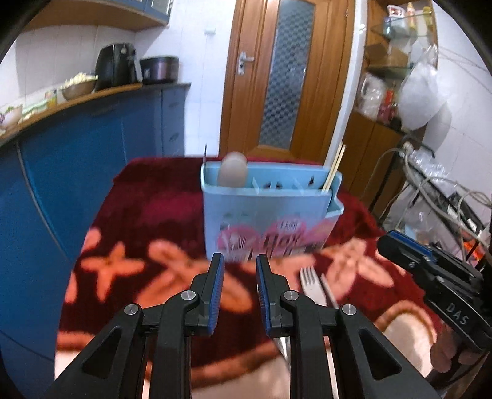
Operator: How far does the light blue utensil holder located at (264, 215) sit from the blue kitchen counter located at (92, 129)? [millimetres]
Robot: 652 millimetres
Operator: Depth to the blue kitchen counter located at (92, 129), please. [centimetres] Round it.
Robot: 45 centimetres
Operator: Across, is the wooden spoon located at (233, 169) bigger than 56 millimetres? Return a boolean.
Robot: false
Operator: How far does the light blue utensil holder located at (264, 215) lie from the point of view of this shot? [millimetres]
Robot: 206 millimetres
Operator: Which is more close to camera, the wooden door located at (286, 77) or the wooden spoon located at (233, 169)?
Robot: the wooden spoon
